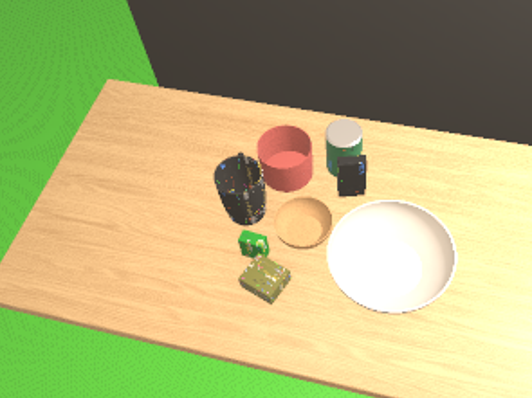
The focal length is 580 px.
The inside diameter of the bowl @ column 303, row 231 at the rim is 11.3 cm.
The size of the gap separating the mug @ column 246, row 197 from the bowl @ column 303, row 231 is 2.9 cm.
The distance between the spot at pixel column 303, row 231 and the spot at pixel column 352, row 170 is 15.6 cm.
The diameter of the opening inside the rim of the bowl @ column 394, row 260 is 22.6 cm.
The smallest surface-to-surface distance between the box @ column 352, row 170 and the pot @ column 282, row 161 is 6.1 cm.
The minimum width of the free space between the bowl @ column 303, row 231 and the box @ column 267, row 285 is 4.5 cm.
